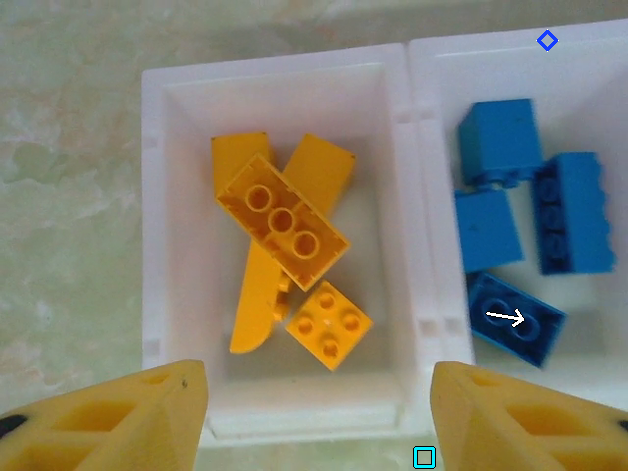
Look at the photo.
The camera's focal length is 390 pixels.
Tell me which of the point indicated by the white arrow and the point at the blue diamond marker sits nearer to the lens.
point at the blue diamond marker
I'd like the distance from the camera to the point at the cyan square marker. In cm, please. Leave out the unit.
21.6
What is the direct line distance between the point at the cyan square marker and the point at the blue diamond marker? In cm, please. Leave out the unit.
21.9
